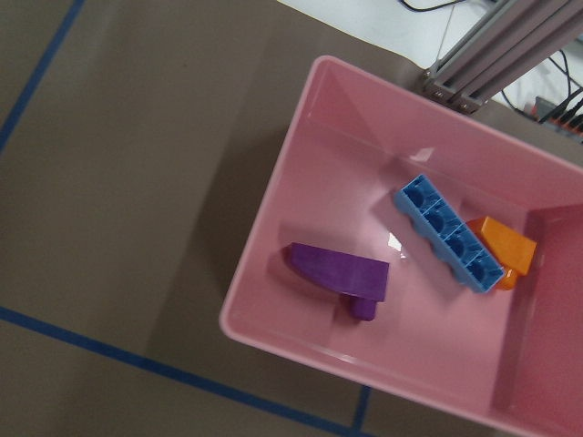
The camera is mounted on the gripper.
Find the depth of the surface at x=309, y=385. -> Looks like 15.8in.
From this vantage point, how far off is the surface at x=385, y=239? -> Around 17.3in.
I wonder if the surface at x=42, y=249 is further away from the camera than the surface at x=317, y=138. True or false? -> false
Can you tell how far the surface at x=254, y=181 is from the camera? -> Depth: 16.7in.
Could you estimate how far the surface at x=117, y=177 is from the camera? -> I'd say 15.8in.
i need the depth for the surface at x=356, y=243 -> Approximately 17.0in.
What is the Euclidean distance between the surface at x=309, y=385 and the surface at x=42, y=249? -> Somewhere around 10.7in.
